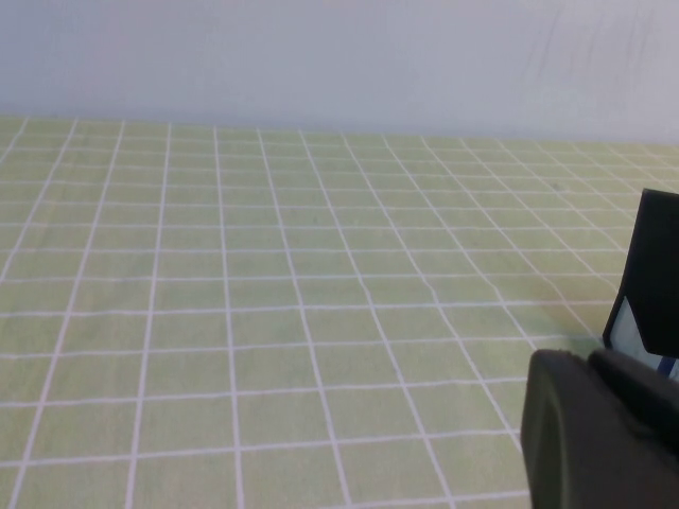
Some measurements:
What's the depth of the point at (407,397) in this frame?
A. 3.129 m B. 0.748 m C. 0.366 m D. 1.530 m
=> C
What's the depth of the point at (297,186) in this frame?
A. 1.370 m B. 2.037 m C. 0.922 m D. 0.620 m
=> D
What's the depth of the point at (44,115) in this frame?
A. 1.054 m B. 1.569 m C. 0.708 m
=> C
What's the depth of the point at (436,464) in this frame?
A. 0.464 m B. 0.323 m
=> B
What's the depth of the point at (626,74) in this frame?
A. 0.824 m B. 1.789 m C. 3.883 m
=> A
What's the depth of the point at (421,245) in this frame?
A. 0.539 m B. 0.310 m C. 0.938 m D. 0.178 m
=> A
